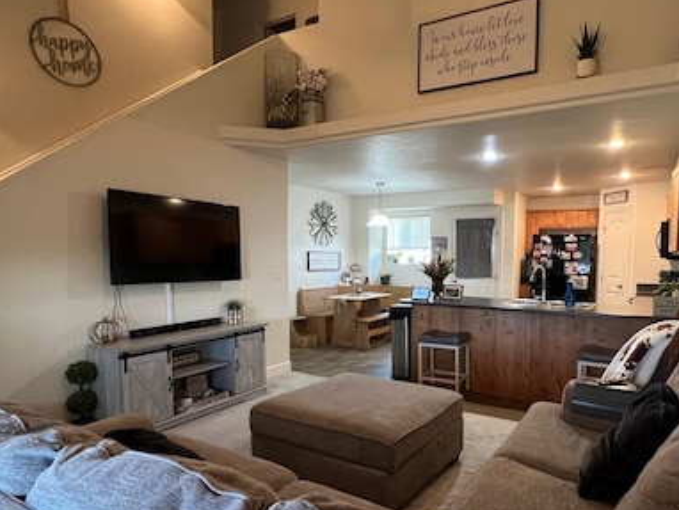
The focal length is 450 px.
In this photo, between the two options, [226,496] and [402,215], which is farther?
[402,215]

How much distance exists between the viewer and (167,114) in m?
4.21

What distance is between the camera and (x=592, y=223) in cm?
687

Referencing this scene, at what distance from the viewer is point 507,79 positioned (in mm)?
3619

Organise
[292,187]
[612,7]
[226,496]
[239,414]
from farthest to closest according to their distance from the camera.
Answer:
[292,187] → [239,414] → [612,7] → [226,496]

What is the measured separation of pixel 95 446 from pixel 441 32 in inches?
158

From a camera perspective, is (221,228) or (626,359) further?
(221,228)

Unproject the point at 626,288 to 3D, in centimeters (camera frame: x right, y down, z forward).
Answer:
(408, 48, 581)

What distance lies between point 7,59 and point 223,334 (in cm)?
281

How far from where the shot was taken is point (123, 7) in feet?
16.1

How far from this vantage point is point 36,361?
134 inches

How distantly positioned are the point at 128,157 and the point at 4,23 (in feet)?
4.84

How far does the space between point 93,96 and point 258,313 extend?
254 cm

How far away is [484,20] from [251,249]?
9.99 ft

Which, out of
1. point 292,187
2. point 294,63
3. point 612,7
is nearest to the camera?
point 612,7

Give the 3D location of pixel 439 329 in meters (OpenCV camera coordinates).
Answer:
(1.03, 0.76, 4.31)

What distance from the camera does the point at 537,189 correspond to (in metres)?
6.80

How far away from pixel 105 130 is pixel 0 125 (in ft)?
3.19

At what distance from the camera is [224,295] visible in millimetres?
4641

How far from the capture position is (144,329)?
3951 millimetres

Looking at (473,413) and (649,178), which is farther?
(649,178)

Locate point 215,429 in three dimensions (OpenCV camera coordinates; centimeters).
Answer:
(-93, 138, 355)

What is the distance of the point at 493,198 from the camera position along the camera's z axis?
272 inches
